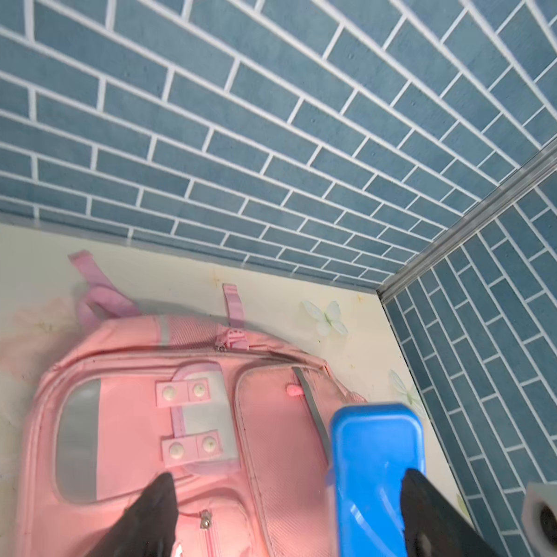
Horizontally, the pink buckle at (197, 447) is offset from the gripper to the left.
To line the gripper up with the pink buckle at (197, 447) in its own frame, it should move 94 mm left and 188 mm down.
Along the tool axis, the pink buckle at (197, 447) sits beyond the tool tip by 160 mm.
